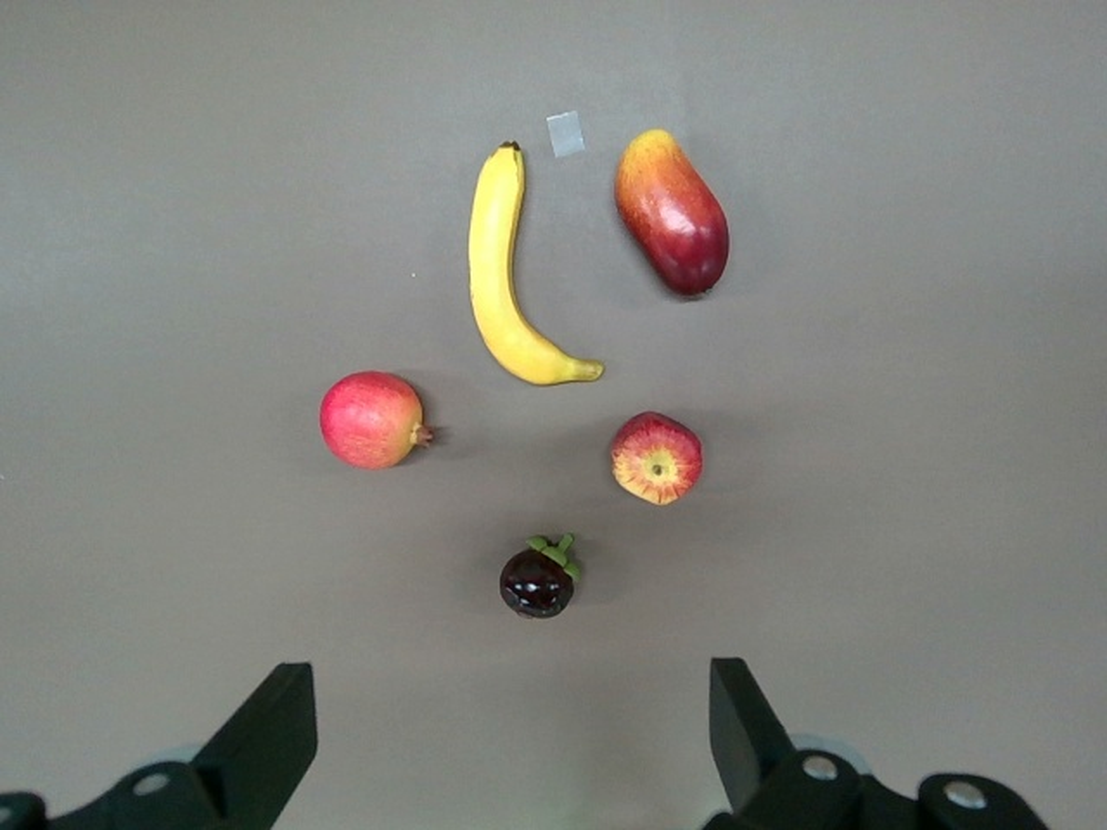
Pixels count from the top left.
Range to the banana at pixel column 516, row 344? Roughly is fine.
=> Estimated at 0.53 m.
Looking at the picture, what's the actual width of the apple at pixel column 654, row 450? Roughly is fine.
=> About 0.07 m.
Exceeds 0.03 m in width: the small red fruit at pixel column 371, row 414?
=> Yes
